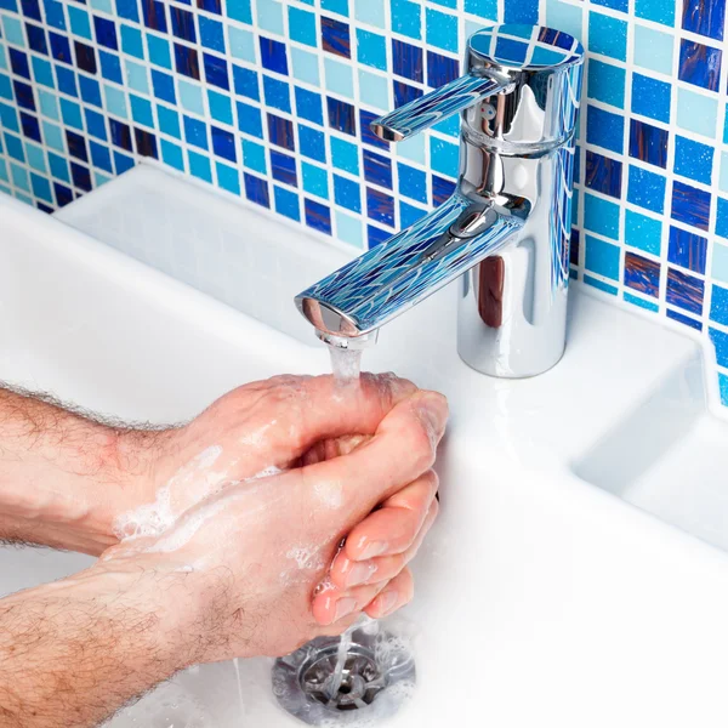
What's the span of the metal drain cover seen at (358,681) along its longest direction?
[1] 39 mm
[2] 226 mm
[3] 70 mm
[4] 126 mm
[3]

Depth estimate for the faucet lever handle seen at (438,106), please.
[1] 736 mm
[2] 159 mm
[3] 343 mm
[1]

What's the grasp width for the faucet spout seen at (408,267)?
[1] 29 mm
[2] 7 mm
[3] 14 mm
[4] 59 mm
[1]

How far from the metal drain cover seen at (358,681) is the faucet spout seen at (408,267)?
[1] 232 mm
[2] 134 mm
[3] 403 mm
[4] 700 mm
[1]

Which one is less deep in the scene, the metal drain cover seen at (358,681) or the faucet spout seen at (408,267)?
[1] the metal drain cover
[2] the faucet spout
[2]

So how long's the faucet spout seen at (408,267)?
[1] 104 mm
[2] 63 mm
[1]

